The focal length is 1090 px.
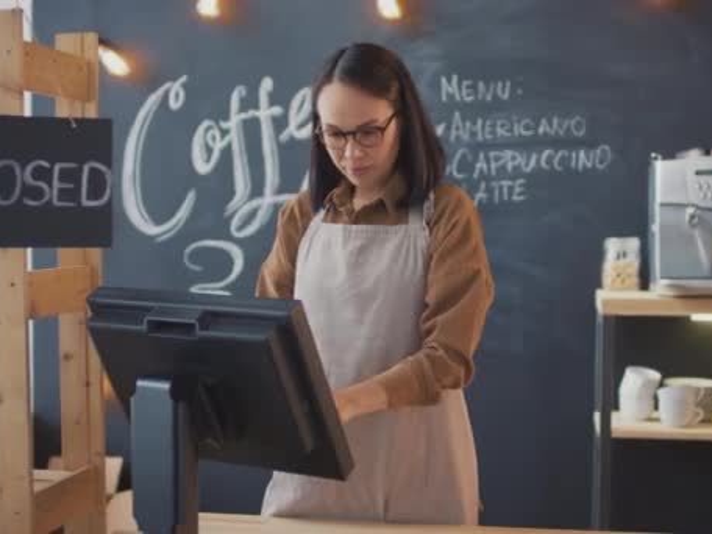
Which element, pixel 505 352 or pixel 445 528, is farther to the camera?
pixel 505 352

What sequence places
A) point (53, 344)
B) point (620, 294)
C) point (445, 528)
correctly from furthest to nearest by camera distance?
1. point (53, 344)
2. point (620, 294)
3. point (445, 528)

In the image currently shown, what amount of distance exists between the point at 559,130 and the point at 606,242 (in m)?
0.40

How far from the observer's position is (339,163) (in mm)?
1868

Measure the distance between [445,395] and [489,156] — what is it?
166cm

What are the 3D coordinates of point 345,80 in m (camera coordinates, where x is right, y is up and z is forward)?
(-0.02, 0.31, 1.81)

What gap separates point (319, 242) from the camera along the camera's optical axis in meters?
1.99

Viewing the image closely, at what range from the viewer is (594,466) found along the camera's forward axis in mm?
3420

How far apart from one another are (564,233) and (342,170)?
172 centimetres

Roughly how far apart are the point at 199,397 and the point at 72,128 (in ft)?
2.54

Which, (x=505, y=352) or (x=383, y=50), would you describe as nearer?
(x=383, y=50)

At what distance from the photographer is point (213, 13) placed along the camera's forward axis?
3.68m

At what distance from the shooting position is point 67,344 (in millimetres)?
2000

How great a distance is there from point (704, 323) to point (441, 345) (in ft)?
6.23

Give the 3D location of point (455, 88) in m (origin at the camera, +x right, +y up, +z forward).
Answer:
(0.32, 0.58, 3.51)

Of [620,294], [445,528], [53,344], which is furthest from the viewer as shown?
[53,344]

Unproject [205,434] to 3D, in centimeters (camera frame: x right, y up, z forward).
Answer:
(-17, -18, 121)

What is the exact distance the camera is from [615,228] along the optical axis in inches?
135

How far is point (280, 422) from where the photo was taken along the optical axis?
117 cm

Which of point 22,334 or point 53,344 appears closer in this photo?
point 22,334

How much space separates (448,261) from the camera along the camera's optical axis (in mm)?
1832

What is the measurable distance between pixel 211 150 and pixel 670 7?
157 centimetres

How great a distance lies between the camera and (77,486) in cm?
199
